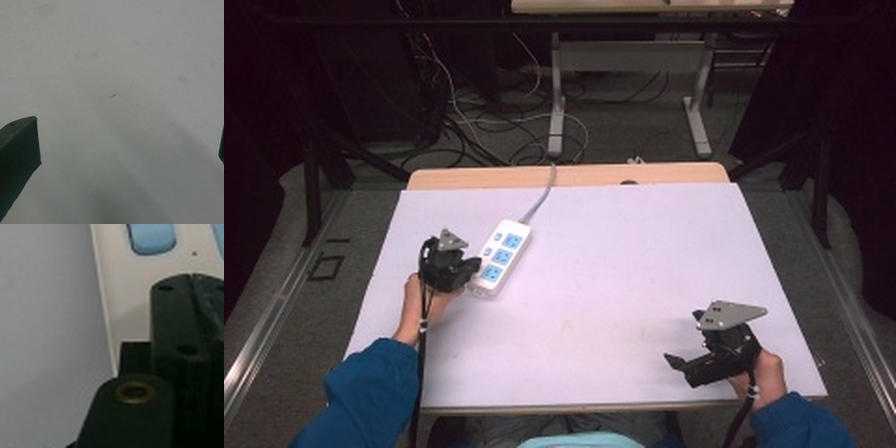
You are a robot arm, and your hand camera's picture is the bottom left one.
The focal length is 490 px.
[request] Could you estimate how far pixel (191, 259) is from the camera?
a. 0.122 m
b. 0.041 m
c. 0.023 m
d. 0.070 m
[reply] a. 0.122 m
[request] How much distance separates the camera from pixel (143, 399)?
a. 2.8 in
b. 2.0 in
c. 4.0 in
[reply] a. 2.8 in
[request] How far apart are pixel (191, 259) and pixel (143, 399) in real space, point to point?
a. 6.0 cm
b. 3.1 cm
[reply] a. 6.0 cm
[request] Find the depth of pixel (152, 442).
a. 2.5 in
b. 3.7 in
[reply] a. 2.5 in
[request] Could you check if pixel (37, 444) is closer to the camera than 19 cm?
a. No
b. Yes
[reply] b. Yes
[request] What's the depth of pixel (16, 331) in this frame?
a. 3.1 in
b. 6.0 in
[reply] b. 6.0 in
